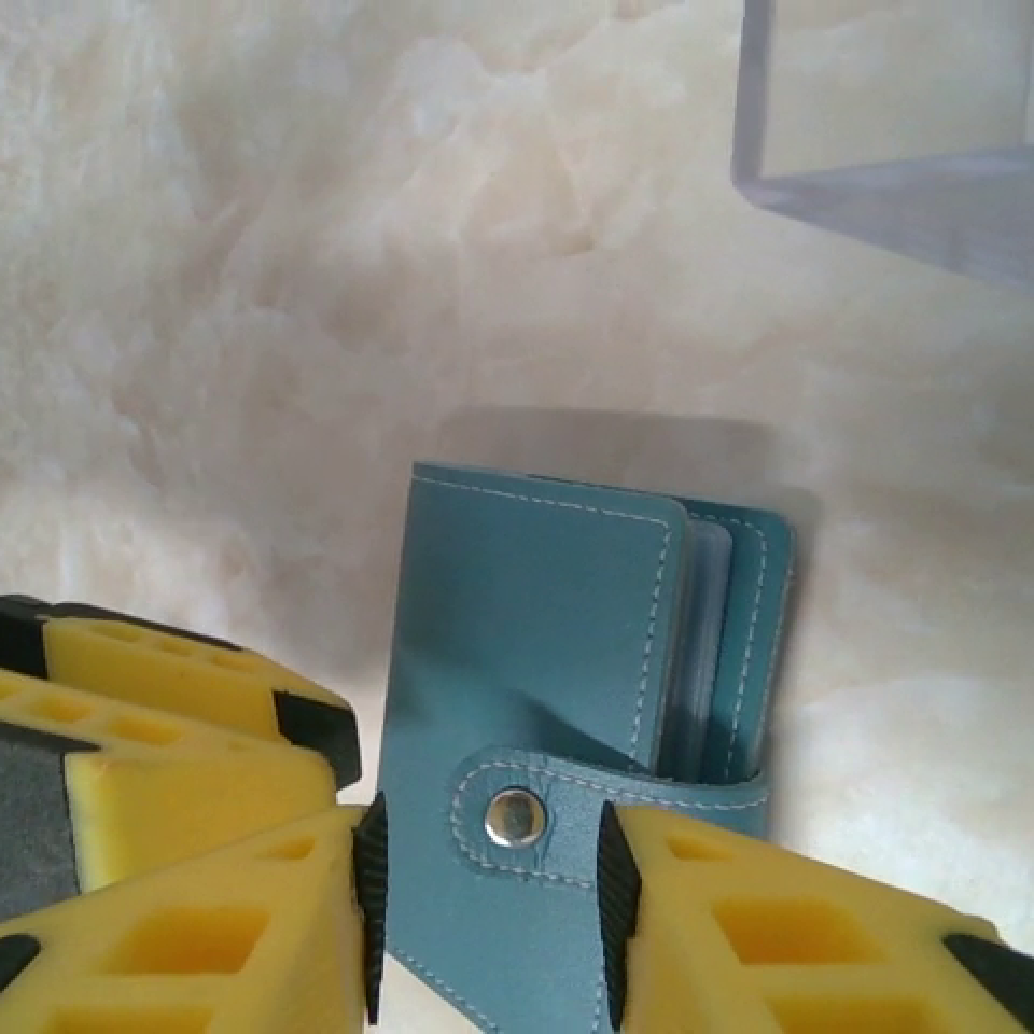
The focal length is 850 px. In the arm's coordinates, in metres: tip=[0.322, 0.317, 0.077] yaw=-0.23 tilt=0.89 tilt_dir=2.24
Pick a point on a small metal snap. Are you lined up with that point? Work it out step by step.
Small metal snap: at (518, 817)
Spot straight below the gripper: (735, 761)
Gap right in the image: about -0.033 m
Gap up in the image: about -0.012 m
Image right, in the arm's axes = (cos(yaw), sin(yaw)) = (cos(-0.23), sin(-0.23)) = (0.974, -0.228)
Image up, in the arm's axes = (-sin(yaw), cos(yaw)) = (0.228, 0.974)
Move = gap right * image right + gap up * image up = -0.033 * (0.974, -0.228) + (-0.012) * (0.228, 0.974) = (-0.035, -0.004) m
Target = tip + move = (0.322, 0.317) + (-0.035, -0.004) = (0.287, 0.313) m
Distance to move = sqrt((-0.035)^2 + (-0.004)^2) = 0.035 m
Lined up (within 0.02 m)? 0.035 >= 0.02, so no
